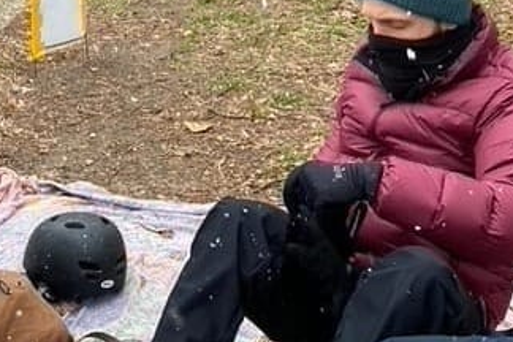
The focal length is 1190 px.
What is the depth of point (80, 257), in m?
3.727
